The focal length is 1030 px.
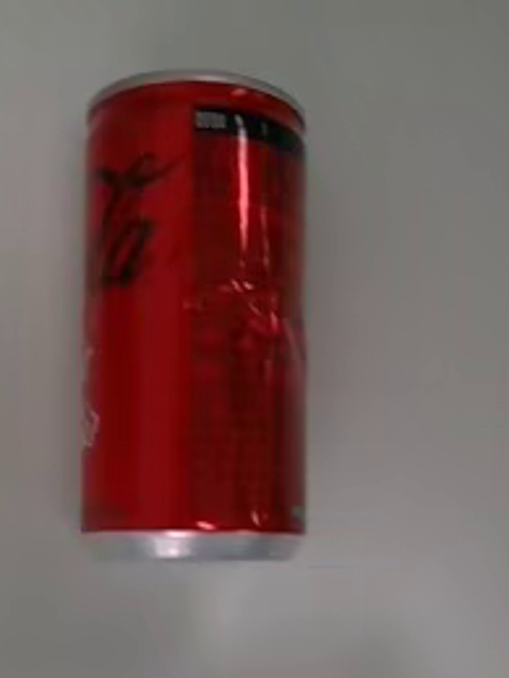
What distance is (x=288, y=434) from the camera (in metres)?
0.221

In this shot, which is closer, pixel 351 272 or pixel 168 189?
pixel 168 189

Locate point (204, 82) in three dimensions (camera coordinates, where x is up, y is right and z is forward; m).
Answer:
(0.052, -0.010, 0.226)

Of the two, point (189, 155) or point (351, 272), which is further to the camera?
point (351, 272)

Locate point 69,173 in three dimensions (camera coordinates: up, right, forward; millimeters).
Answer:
(41, -48, 278)

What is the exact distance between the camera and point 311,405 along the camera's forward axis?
0.868 ft

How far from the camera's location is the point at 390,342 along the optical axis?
10.52 inches

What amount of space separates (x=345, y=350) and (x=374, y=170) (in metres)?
0.048

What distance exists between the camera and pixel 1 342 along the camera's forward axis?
0.268 meters

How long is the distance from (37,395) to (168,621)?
6.7 cm

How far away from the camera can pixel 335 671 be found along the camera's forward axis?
0.249 m

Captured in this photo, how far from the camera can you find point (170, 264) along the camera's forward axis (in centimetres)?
21.9

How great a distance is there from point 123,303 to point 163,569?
7.4 centimetres

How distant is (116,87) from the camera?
23.3 centimetres

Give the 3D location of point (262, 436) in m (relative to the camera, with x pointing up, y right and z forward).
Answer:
(-0.021, 0.002, 0.216)

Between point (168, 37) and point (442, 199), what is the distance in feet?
0.272

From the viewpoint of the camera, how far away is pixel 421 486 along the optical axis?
0.849 ft

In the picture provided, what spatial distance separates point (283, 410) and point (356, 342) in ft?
0.175

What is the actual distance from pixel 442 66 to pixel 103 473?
5.64 inches

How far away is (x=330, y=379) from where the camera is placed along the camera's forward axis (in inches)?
10.47
